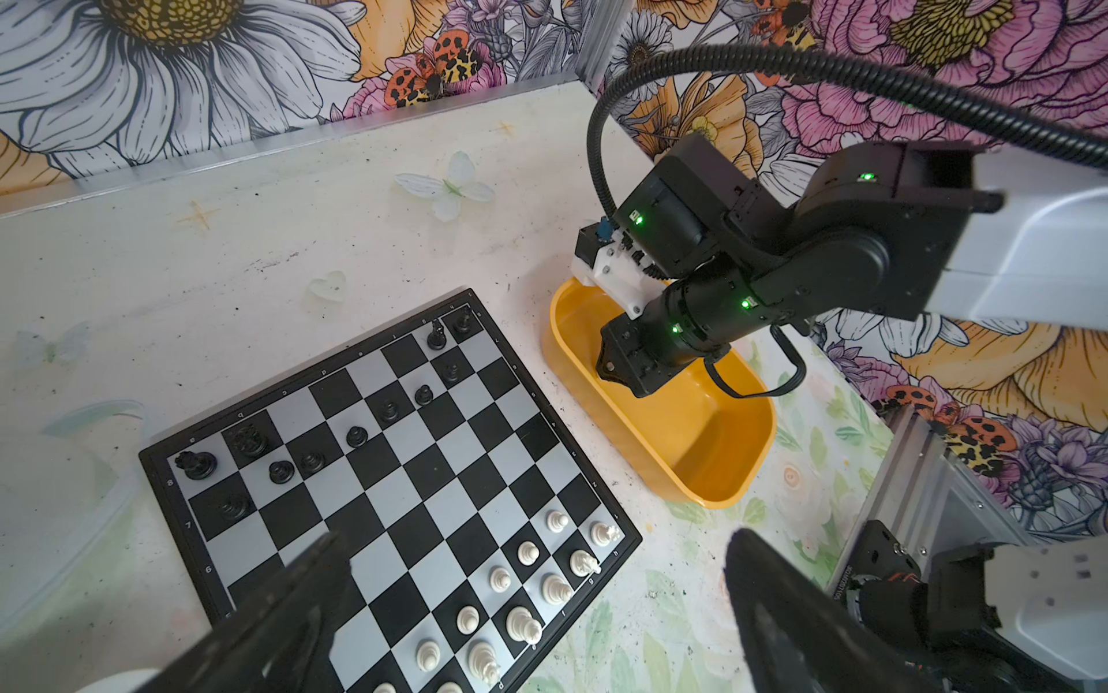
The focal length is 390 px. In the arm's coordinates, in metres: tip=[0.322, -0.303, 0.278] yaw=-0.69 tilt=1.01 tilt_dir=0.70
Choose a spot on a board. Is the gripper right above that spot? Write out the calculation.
Board: at (433, 499)
Spot straight below the gripper: (445, 568)
Error right in the picture ≈ -0.015 m
Error up in the picture ≈ 0.047 m
Picture right, in the arm's axes = (cos(yaw), sin(yaw)) = (cos(-0.69), sin(-0.69)) = (0.771, -0.637)
Picture up, in the arm's axes = (-sin(yaw), cos(yaw)) = (0.637, 0.771)
Move = error right × picture right + error up × picture up = -0.015 × (0.771, -0.637) + 0.047 × (0.637, 0.771) = (0.018, 0.046) m
New position = tip + move = (0.322, -0.303) + (0.018, 0.046) = (0.340, -0.257) m
Distance to move = √(0.018² + 0.046²) = 0.049 m
Lined up (within 0.02 m)? 0.049 ≥ 0.02, so no
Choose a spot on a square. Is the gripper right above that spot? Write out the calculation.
Square: at (413, 532)
Spot straight below the gripper: (445, 568)
Error right in the picture ≈ -0.028 m
Error up in the picture ≈ 0.024 m
Picture right, in the arm's axes = (cos(yaw), sin(yaw)) = (cos(-0.69), sin(-0.69)) = (0.771, -0.637)
Picture up, in the arm's axes = (-sin(yaw), cos(yaw)) = (0.637, 0.771)
Move = error right × picture right + error up × picture up = -0.028 × (0.771, -0.637) + 0.024 × (0.637, 0.771) = (-0.006, 0.036) m
New position = tip + move = (0.322, -0.303) + (-0.006, 0.036) = (0.316, -0.267) m
Distance to move = √((-0.006)² + 0.036²) = 0.036 m
Lined up (within 0.02 m)? 0.036 ≥ 0.02, so no
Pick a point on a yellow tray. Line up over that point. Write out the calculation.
Yellow tray: at (694, 439)
Spot straight below the gripper: (445, 568)
Error right in the picture ≈ 0.263 m
Error up in the picture ≈ 0.117 m
Picture right, in the arm's axes = (cos(yaw), sin(yaw)) = (cos(-0.69), sin(-0.69)) = (0.771, -0.637)
Picture up, in the arm's axes = (-sin(yaw), cos(yaw)) = (0.637, 0.771)
Move = error right × picture right + error up × picture up = 0.263 × (0.771, -0.637) + 0.117 × (0.637, 0.771) = (0.277, -0.077) m
New position = tip + move = (0.322, -0.303) + (0.277, -0.077) = (0.599, -0.380) m
Distance to move = √(0.277² + (-0.077)²) = 0.288 m
Lined up to begin with (within 0.02 m)? 0.288 ≥ 0.02, so no
